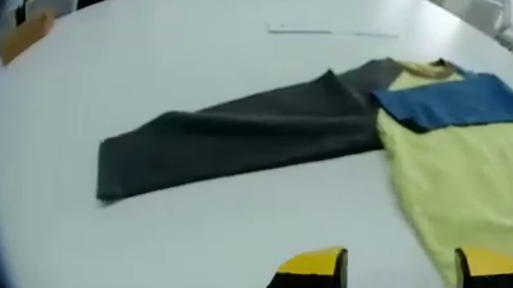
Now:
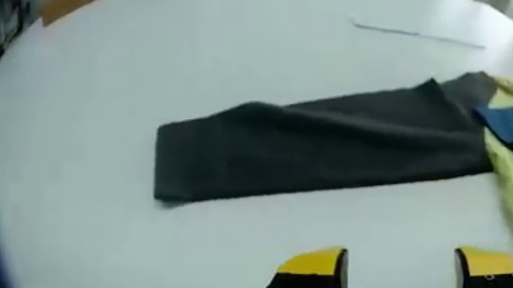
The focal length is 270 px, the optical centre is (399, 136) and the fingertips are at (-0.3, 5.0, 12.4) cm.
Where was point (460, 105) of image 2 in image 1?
[353, 91]
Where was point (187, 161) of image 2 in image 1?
[124, 165]
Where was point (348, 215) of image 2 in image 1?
[246, 199]
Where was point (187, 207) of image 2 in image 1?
[123, 202]
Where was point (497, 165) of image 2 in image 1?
[385, 142]
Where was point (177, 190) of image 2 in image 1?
[115, 189]
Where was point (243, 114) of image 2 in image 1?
[164, 123]
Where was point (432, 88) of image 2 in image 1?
[330, 78]
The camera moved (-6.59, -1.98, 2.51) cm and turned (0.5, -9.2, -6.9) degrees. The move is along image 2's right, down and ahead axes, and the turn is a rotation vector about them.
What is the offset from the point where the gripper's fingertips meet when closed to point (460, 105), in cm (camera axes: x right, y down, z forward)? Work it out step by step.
Same point in image 1: (353, 91)
Lens distortion: small
Without the rotation = (353, 91) rotated by (-0.5, 9.2, 6.9) degrees = (402, 91)
Shift in x = 402 − 460 = -58 px
Pixels from centre = 402 − 399 = 3 px
Depth = (focal length × move right − pixels from centre × move ahead) / shift = (270 × (-6.59) − 3 × 2.51) / (-58) = (-1779.3 − 7.53) / (-58) = -1786.83 / (-58) = 30.8 cm
Right of the camera = (x − centre x) × depth / focal length = (460 − 399) × 30.8 / 270 = 7.0 cm
Down from the camera = (y − centre y) × depth / focal length = (105 − 136) × 30.8 / 270 = -3.5 cm
Offset = (right, down, depth) − fingertips = (7.0, -3.5, 30.8) − (-0.3, 5.0, 12.4) = (7.3, -8.5, 18.4) cm
Between the fingers? no
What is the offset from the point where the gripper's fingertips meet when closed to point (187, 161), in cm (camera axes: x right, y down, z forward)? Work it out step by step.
Same point in image 1: (124, 165)
Lens distortion: too large to triangulate
Depth by eye ≈ 16.5 cm
Right of the camera ≈ -16.9 cm
Down from the camera ≈ 2.0 cm
Offset = (right, down, depth) − fingertips = (-16.9, 2.0, 16.5) − (-0.3, 5.0, 12.4) = (-16.6, -3.0, 4.1) cm
Between the fingers? no
